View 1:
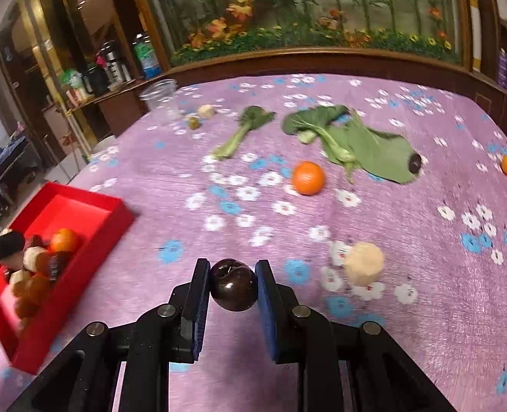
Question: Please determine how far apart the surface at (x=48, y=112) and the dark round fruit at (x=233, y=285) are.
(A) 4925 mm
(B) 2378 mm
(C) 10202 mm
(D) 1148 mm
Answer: (A)

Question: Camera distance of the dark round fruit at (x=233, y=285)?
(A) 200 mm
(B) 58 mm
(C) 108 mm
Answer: (C)

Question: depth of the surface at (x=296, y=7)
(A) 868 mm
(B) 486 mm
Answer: (A)

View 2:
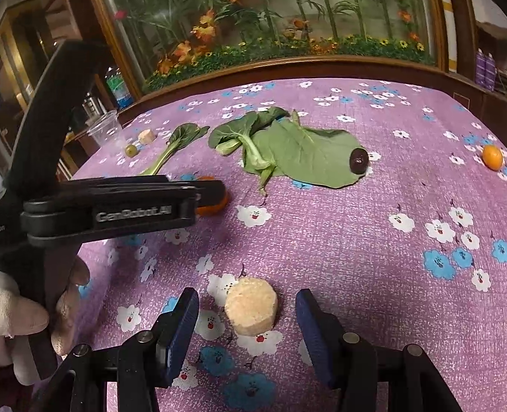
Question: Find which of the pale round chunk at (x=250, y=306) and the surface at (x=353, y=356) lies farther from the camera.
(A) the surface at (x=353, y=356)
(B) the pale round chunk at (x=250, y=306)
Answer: (B)

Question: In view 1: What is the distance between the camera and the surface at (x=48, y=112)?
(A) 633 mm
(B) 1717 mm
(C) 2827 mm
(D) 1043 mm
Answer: (C)

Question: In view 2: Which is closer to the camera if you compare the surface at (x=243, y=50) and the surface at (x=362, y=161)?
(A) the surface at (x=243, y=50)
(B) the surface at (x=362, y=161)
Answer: (B)

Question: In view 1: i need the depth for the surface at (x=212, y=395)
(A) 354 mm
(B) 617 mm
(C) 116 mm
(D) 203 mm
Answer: (C)

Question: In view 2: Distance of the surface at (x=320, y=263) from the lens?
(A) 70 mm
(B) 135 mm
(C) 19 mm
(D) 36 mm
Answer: (B)

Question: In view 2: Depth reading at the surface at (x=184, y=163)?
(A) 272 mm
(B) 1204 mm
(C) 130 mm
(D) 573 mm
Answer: (A)

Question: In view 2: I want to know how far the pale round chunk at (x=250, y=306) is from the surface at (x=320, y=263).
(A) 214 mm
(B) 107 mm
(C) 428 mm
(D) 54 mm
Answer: (D)

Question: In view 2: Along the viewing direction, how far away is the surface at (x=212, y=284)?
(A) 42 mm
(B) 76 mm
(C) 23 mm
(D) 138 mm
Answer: (D)

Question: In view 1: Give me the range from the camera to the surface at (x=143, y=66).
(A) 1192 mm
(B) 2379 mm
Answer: (A)

